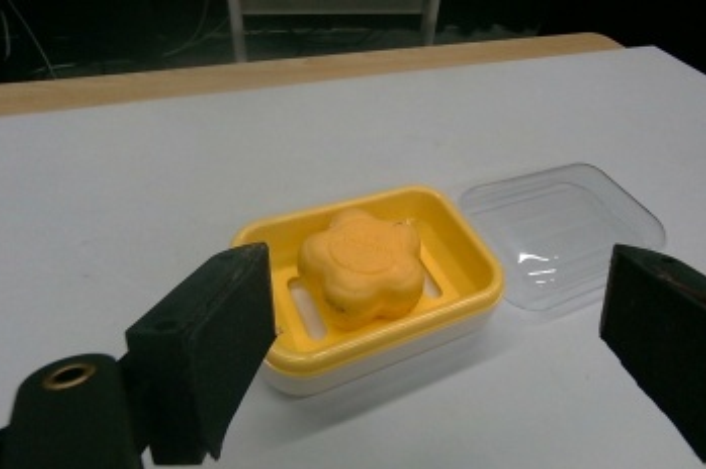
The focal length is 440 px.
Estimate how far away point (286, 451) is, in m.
0.19
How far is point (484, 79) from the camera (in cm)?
46.2
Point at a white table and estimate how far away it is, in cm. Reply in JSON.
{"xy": [150, 191], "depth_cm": 28.9}
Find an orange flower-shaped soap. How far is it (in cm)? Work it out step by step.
Pixel: (363, 267)
Edges: (298, 280), (418, 253)
Size in the image = √((418 - 298)² + (280 - 253)²) = 123 px
Actual size ≈ 6.2 cm
Depth = focal length × actual size / size in the image = 440 × 6.2 / 123 = 22.2 cm
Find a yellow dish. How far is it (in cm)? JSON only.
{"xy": [468, 245], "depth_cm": 24.7}
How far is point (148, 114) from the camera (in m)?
0.34
